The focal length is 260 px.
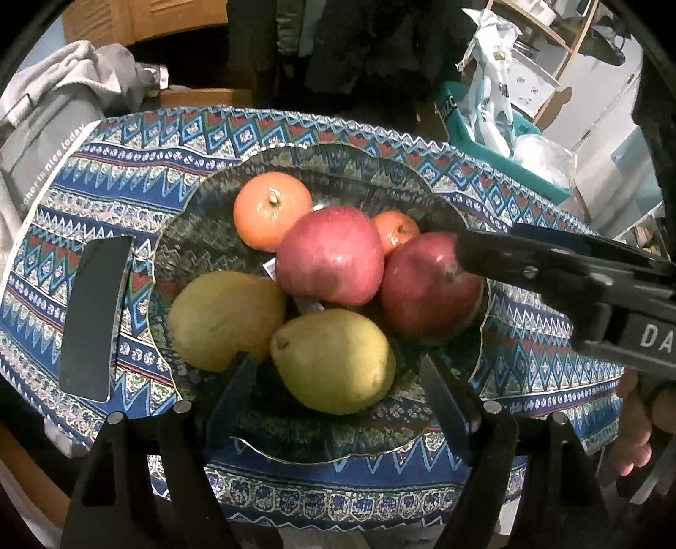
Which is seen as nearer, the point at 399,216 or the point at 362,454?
the point at 362,454

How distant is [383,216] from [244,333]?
0.427ft

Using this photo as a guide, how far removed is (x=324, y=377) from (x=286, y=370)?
0.020 metres

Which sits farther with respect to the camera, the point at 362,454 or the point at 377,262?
the point at 377,262

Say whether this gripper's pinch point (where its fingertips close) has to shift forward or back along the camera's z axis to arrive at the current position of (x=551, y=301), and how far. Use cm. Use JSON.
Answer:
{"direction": "back", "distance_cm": 7.0}

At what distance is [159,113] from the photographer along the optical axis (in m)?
0.228

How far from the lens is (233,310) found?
132 mm

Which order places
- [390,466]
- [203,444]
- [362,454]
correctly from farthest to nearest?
1. [390,466]
2. [362,454]
3. [203,444]

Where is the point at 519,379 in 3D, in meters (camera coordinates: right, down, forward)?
(0.168, 0.087, 0.183)

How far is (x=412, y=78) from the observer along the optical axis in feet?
1.296

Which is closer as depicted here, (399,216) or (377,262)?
(377,262)

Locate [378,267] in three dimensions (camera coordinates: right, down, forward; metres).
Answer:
(0.025, -0.011, 0.155)

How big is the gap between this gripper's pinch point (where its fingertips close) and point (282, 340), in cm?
2.8

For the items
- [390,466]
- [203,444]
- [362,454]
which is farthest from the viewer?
[390,466]

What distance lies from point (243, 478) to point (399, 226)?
21.2 cm

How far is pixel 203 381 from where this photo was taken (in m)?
0.136

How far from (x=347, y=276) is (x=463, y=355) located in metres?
0.092

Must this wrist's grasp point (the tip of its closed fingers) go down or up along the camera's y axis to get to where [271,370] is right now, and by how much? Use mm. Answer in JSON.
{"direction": "down", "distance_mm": 25}

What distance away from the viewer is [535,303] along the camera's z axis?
242 millimetres

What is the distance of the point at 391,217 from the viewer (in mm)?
190

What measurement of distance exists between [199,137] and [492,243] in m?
0.302

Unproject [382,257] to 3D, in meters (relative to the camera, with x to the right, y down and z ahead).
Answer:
(0.029, -0.017, 0.160)

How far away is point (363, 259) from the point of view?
0.149 metres

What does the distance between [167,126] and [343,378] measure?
0.340 m

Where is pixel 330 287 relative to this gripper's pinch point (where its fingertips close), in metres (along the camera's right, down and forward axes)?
(-0.003, -0.033, 0.019)

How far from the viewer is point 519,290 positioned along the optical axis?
238mm

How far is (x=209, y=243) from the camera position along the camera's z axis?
21.0cm
